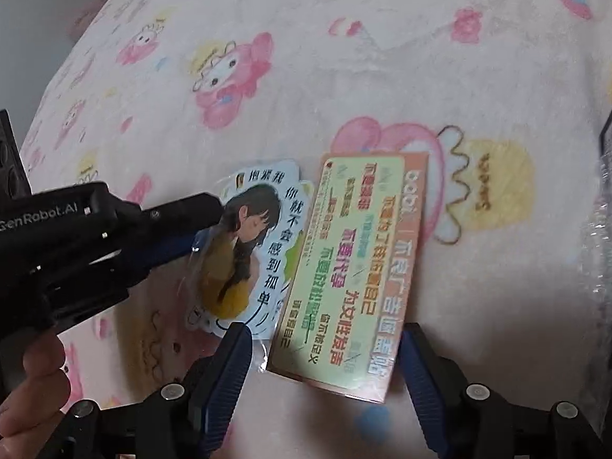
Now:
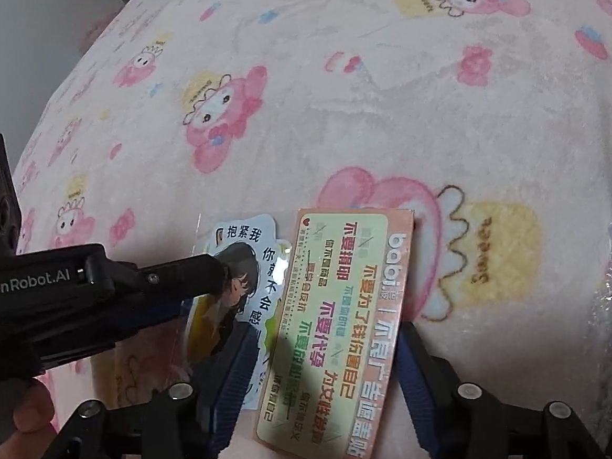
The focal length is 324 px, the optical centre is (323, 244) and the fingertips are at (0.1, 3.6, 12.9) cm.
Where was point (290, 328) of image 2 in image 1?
[312, 254]
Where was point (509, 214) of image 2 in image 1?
[504, 150]
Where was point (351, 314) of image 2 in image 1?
[372, 237]
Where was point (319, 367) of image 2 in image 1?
[340, 287]
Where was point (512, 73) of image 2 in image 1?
[501, 32]
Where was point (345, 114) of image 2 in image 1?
[351, 72]
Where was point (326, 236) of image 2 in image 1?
[348, 176]
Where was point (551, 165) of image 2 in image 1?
[540, 110]
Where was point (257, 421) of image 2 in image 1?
[273, 350]
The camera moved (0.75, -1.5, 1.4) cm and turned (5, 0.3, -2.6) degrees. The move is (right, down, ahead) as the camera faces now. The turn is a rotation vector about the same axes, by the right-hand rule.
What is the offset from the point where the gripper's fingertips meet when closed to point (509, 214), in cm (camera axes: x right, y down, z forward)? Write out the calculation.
Same point in image 1: (504, 150)
Lens distortion: too large to triangulate
Depth ≈ 11.5 cm
Right of the camera ≈ 7.5 cm
Down from the camera ≈ -1.2 cm
From the fingertips = (right, down, depth) - fingertips = (7.5, -1.2, 11.5) - (0.1, 3.6, 12.9) = (7.4, -4.8, -1.4) cm
Is that point where the fingertips would close? no
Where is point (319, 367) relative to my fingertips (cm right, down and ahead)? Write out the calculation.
Same point in image 1: (340, 287)
Lens distortion: too large to triangulate
Depth ≈ 12.3 cm
Right of the camera ≈ -0.2 cm
Down from the camera ≈ 4.9 cm
From the fingertips = (right, down, depth) - fingertips = (-0.2, 4.9, 12.3) - (0.1, 3.6, 12.9) = (-0.3, 1.3, -0.6) cm
Is that point where the fingertips would close? maybe
